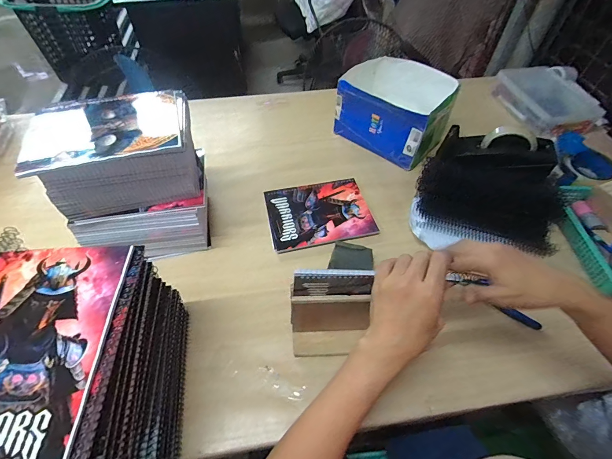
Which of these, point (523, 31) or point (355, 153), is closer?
point (355, 153)

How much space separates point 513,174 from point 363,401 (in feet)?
1.807

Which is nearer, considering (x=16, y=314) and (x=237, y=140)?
(x=16, y=314)

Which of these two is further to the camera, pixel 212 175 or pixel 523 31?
pixel 523 31

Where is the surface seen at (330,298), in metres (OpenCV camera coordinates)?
(0.031, 0.089, 0.415)

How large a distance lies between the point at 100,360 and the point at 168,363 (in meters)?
0.147

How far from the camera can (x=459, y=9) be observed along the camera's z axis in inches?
42.23

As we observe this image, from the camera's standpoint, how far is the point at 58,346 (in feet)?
0.879

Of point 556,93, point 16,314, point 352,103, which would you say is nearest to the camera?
point 16,314

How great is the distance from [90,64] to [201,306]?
204.9 cm

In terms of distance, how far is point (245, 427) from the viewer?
417mm

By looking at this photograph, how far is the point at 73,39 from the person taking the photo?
5.656 feet

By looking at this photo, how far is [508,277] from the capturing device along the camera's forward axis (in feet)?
1.126

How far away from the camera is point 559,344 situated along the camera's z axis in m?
0.507

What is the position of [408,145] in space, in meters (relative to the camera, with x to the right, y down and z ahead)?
(0.224, -0.184, 0.700)

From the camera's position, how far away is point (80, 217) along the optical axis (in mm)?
483

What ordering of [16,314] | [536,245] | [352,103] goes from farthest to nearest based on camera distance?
[352,103]
[536,245]
[16,314]

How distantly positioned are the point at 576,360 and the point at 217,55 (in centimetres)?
249.0

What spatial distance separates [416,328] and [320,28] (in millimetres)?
2666

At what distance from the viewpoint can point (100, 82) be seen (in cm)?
191.7

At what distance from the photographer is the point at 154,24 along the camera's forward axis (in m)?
2.002

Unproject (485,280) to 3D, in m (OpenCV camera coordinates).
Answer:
(0.198, 0.057, 0.359)

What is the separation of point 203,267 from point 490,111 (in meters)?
1.031
